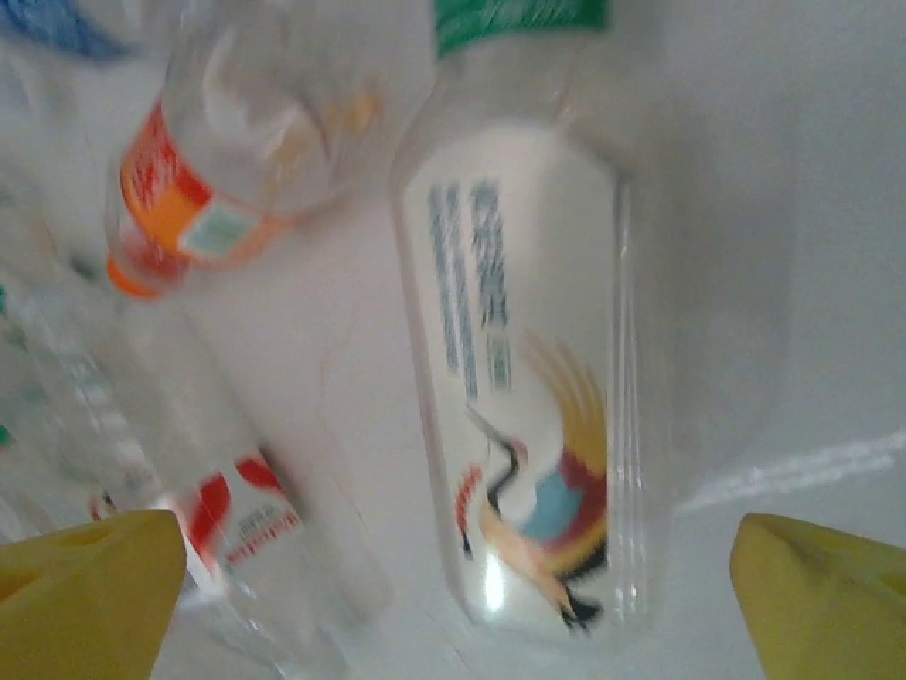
How much lateral travel brings the tool tip in line with the crane-picture bottle @ column 524, row 381 (cm)? -> Right by 1.4cm.
Tell me whether the jaws would still fall short of the crane-picture bottle @ column 524, row 381 once pushed 1.9cm along their axis. Answer yes or no. -> Yes.
Is it an upward or downward move in the gripper's image to point at the crane-picture bottle @ column 524, row 381? -> Up.
